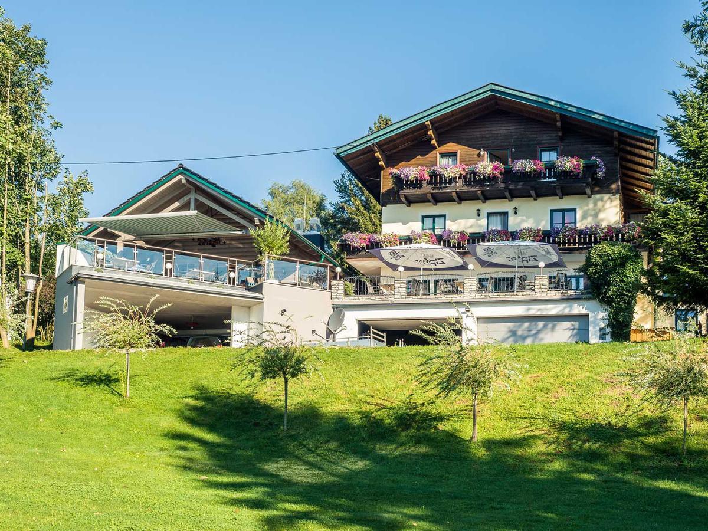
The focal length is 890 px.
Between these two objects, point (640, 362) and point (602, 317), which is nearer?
point (640, 362)

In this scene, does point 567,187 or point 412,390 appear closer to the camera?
point 412,390

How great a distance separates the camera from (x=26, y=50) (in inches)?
1585

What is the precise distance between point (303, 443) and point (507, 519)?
7841 mm

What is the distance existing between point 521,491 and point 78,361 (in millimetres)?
16806

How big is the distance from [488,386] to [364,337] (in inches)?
502

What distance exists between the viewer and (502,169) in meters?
37.8

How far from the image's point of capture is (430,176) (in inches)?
1531

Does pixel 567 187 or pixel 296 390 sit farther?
pixel 567 187

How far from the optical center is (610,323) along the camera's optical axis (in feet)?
101

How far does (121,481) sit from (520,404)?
35.4ft

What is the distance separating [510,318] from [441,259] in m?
3.67

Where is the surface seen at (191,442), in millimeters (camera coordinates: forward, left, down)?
(22297, 4082, 4452)

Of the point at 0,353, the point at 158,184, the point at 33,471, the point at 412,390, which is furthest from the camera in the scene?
the point at 158,184

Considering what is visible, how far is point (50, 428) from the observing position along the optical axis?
22750 millimetres

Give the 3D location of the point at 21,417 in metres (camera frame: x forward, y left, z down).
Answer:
(23.61, 8.84, 4.04)

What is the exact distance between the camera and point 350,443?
72.6 ft

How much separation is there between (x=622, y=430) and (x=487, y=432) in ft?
10.6

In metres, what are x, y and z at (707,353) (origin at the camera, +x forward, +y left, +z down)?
(21.17, -8.43, 2.09)

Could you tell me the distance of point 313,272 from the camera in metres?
35.3

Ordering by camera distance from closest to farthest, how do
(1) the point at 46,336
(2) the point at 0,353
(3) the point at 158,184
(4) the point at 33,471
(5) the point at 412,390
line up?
1. (4) the point at 33,471
2. (5) the point at 412,390
3. (2) the point at 0,353
4. (3) the point at 158,184
5. (1) the point at 46,336

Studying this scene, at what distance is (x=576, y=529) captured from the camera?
15.0 meters

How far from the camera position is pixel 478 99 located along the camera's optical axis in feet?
126
